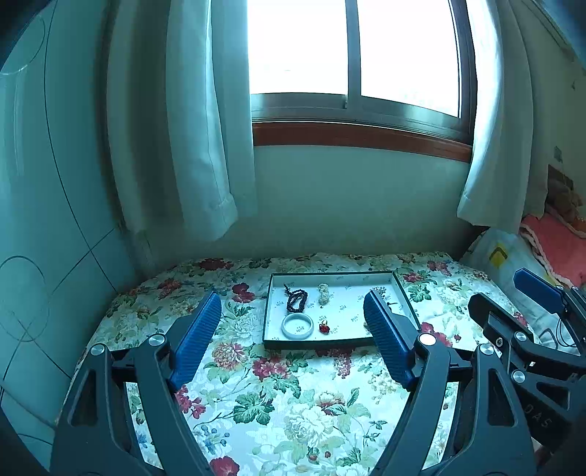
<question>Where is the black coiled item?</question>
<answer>It is on the white tray with the dark rim, just above the pale ring.</answer>
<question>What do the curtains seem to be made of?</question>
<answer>They seem to be made of fabric.</answer>
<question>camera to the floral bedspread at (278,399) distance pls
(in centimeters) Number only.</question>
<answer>31.6</answer>
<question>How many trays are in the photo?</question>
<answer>There is one tray.</answer>
